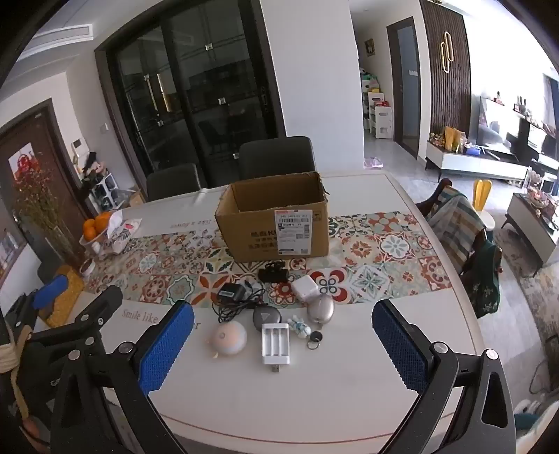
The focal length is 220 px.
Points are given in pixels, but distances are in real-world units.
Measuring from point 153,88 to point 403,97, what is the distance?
352.7 cm

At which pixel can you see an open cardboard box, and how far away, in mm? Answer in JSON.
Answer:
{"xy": [276, 220], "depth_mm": 436}

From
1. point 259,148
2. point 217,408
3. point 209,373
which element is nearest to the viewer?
point 217,408

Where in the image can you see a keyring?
(315,338)

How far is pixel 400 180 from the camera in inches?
82.77

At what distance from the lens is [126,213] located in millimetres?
942

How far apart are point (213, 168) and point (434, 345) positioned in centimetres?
202.5

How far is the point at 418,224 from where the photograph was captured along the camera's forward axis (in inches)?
20.83

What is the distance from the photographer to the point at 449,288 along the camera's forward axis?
1.201ft

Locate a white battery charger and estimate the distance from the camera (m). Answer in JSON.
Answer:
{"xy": [275, 344], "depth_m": 0.348}

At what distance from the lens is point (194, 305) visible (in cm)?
45.9

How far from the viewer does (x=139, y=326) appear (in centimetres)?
42.5

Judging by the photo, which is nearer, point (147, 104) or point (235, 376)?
point (235, 376)

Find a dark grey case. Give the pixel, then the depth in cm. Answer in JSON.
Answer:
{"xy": [265, 318], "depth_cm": 38.3}

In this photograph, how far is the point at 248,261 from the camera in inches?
20.87

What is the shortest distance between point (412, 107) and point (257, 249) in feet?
11.923

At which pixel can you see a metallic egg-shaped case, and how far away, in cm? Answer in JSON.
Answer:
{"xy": [320, 309], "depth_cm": 37.6}

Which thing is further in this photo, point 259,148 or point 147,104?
point 147,104

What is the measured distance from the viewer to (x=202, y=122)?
5.025 feet

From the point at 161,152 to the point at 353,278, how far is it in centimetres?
212.2

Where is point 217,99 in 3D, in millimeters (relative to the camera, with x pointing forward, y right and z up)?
(1402, -521, 1137)

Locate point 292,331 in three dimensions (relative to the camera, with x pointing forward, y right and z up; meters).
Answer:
(0.381, 0.019, -0.171)

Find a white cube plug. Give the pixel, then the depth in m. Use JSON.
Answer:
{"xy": [305, 288], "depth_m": 0.416}
